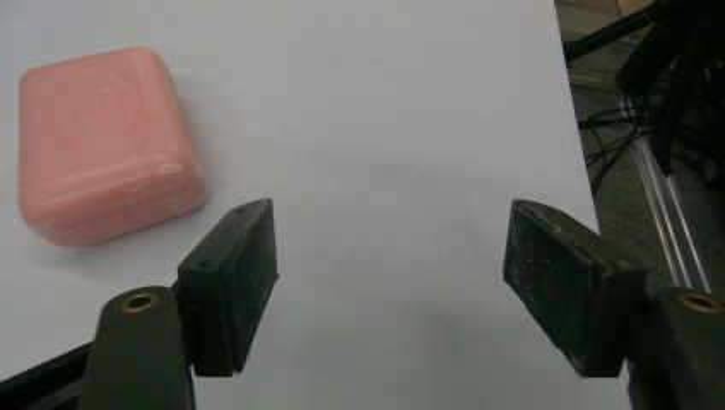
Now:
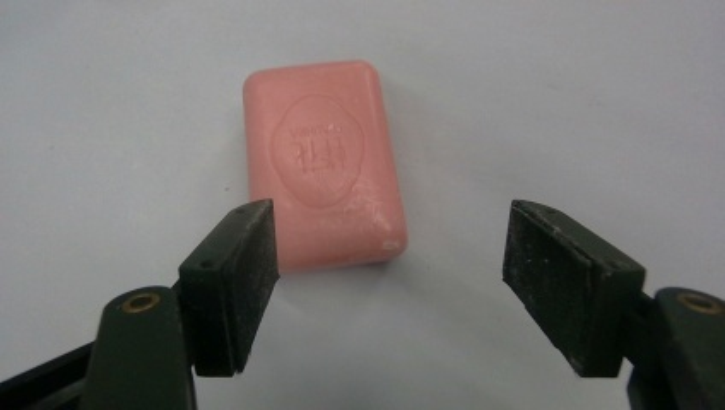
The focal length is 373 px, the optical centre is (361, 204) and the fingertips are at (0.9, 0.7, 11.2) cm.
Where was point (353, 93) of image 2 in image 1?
[130, 65]
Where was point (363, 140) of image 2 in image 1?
[139, 94]
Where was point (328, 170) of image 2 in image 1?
[101, 122]
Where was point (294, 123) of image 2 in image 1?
[68, 94]
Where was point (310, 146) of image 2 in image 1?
[83, 107]
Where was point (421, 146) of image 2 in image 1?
[224, 115]
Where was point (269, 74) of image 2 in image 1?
[45, 67]
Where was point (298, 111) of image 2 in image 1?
[72, 86]
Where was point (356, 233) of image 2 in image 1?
[130, 163]
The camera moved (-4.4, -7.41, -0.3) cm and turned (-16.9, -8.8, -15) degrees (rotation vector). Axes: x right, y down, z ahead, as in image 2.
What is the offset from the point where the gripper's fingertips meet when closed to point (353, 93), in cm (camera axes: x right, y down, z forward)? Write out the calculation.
In image 1: (130, 65)
Lens distortion: small
Without the rotation = (130, 65) rotated by (16.9, 8.8, 15) degrees = (229, -120)
Parallax in y = -120 - 93 = -213 px
Pixels from centre = -120 - 204 = -324 px
Depth = (focal length * move down - pixels from centre * move ahead) / parallax = (373 * (-7.41) - (-324) * (-0.3)) / (-213) = (-2763.93 - 97.2) / (-213) = -2861.13 / (-213) = 13.4 cm
Right of the camera = (x - centre x) * depth / focal length = (353 - 361) * 13.4 / 373 = -0.3 cm
Down from the camera = (y - centre y) * depth / focal length = (93 - 204) * 13.4 / 373 = -4.0 cm
From the fingertips = (right, down, depth) - fingertips = (-0.3, -4.0, 13.4) - (0.9, 0.7, 11.2) = (-1.2, -4.7, 2.2) cm
Would the fingertips close on that exact spot? no
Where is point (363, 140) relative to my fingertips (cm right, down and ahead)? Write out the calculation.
In image 1: (139, 94)
Lens distortion: small
Without the rotation = (139, 94) rotated by (16.9, 8.8, 15) degrees = (234, -81)
Parallax in y = -81 - 140 = -221 px
Pixels from centre = -81 - 204 = -285 px
Depth = (focal length * move down - pixels from centre * move ahead) / parallax = (373 * (-7.41) - (-285) * (-0.3)) / (-221) = (-2763.93 - 85.5) / (-221) = -2849.43 / (-221) = 12.9 cm
Right of the camera = (x - centre x) * depth / focal length = (363 - 361) * 12.9 / 373 = 0.1 cm
Down from the camera = (y - centre y) * depth / focal length = (140 - 204) * 12.9 / 373 = -2.2 cm
From the fingertips = (right, down, depth) - fingertips = (0.1, -2.2, 12.9) - (0.9, 0.7, 11.2) = (-0.8, -2.9, 1.7) cm
Would the fingertips close on that exact spot? no
